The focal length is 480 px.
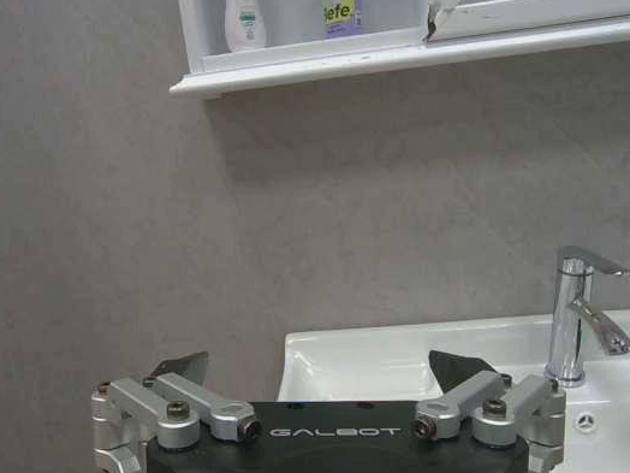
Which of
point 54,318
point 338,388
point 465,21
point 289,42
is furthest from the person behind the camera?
point 54,318

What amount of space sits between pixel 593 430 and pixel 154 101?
73.9 cm

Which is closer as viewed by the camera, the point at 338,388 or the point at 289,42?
the point at 289,42

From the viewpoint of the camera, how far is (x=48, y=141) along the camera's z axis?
691 mm

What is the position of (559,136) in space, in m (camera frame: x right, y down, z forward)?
(0.329, -0.134, 0.649)

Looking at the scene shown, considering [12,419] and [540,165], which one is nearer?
[540,165]

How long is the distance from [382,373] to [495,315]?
194 mm

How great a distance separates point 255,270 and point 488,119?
1.291 feet

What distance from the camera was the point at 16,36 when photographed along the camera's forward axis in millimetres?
657

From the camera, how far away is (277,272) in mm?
721

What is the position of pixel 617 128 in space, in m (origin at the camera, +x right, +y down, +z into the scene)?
(0.401, -0.144, 0.643)

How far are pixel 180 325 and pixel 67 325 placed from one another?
0.646 ft

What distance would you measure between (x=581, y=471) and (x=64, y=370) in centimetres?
80.2

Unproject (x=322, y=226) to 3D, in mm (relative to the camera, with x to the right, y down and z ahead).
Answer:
(11, -14, 698)

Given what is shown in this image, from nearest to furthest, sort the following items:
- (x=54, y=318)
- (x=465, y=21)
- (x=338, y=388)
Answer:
(x=465, y=21) < (x=338, y=388) < (x=54, y=318)

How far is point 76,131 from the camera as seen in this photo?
0.686 m

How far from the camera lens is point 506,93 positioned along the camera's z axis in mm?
639

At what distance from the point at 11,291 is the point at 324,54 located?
0.631 metres

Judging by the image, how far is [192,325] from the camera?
0.752m

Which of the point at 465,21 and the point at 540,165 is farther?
the point at 540,165

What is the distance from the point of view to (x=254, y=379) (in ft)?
2.527

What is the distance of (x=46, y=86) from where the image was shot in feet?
2.204

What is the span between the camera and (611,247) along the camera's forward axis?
0.683 meters
